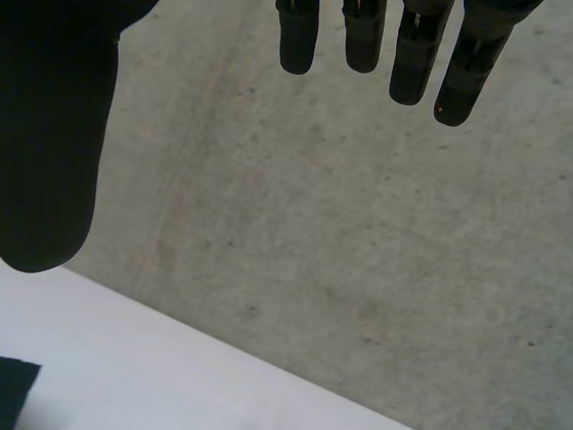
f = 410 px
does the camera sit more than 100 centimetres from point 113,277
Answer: No
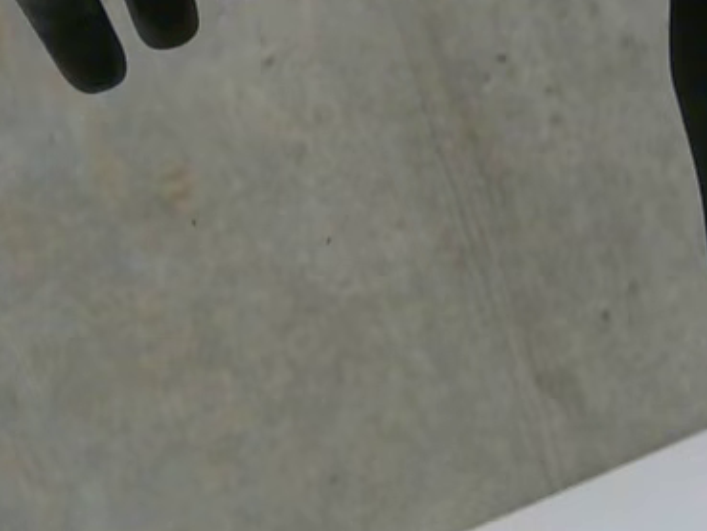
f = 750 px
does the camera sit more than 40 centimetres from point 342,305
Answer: Yes
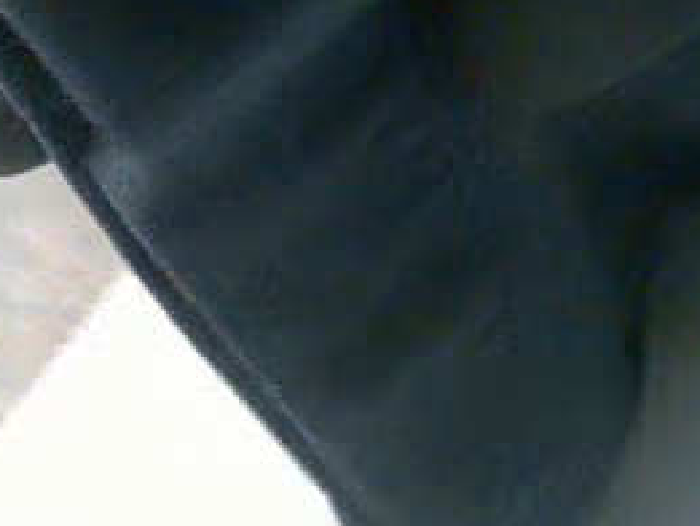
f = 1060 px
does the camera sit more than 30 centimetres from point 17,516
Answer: Yes
